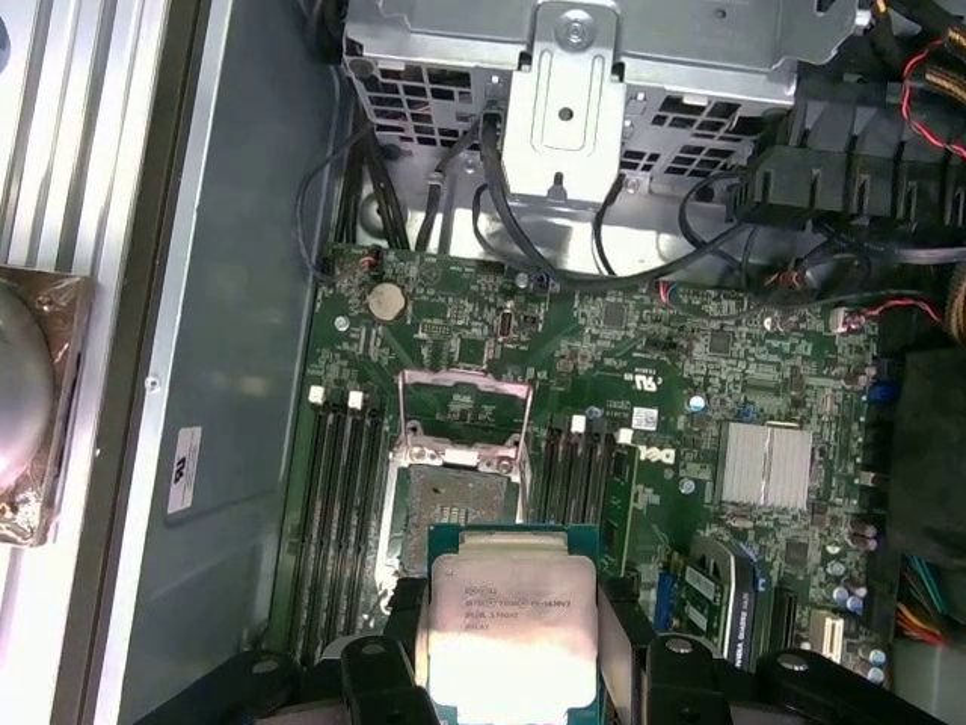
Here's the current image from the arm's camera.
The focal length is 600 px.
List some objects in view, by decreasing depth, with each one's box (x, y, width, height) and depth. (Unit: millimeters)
1. black cable: [332, 107, 36, 139]; 344 mm
2. clear plastic package: [0, 267, 94, 280]; 342 mm
3. black cable: [362, 125, 47, 124]; 339 mm
4. black cable: [592, 174, 33, 102]; 330 mm
5. black cable: [415, 119, 63, 133]; 320 mm
6. black cable: [669, 288, 265, 32]; 318 mm
7. green expansion card: [269, 249, 619, 419]; 318 mm
8. metal CPU socket: [400, 465, 118, 110]; 316 mm
9. black cable: [678, 171, 68, 98]; 312 mm
10. black cable: [795, 251, 77, 36]; 309 mm
11. black cable: [293, 124, 78, 160]; 288 mm
12. black cable: [815, 222, 151, 44]; 240 mm
13. black cable: [865, 9, 42, 68]; 236 mm

